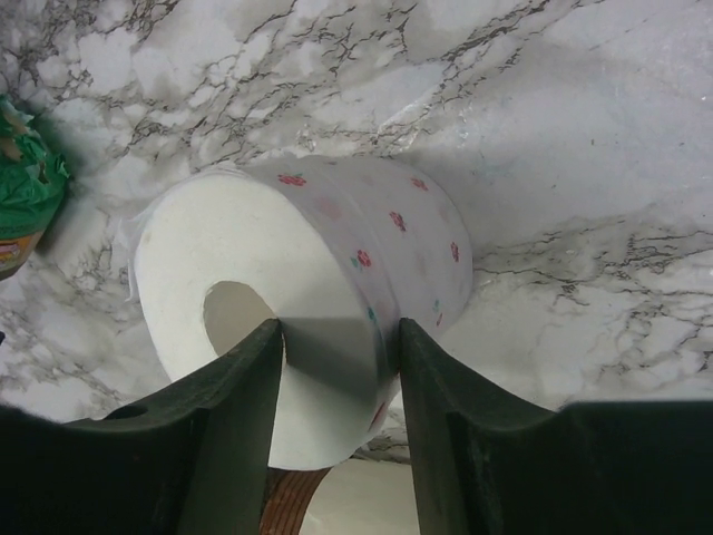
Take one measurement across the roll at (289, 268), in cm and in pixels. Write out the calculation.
True size ≈ 9.2 cm
Opposite edges: (188, 179), (398, 365)
Size in the image = sqrt((398 - 188)^2 + (365 - 179)^2) = 281 px
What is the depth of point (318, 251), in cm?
12.9
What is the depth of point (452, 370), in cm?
9.5
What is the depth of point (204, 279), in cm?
15.4
